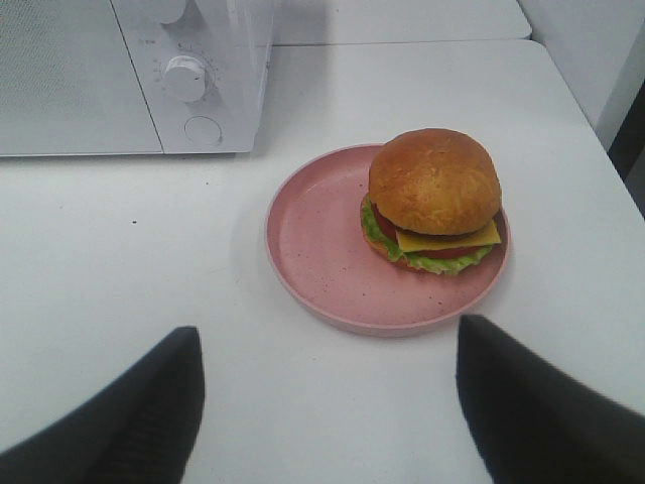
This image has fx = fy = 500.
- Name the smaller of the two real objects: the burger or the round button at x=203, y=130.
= round button
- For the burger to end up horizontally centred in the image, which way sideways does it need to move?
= left
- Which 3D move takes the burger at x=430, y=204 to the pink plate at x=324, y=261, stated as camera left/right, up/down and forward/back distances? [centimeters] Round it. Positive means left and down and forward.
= [8, 5, 7]
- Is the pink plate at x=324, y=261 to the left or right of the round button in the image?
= right
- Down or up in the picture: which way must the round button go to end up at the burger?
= down
